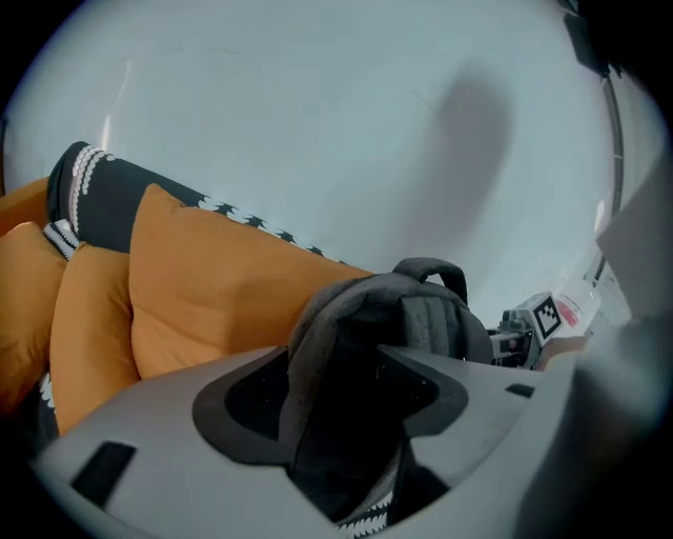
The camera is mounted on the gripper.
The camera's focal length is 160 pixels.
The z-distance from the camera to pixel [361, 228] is 12.9 inches.
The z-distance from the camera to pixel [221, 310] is 6.8 inches.
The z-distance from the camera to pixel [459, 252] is 14.7 inches.
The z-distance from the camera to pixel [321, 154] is 9.7 inches.
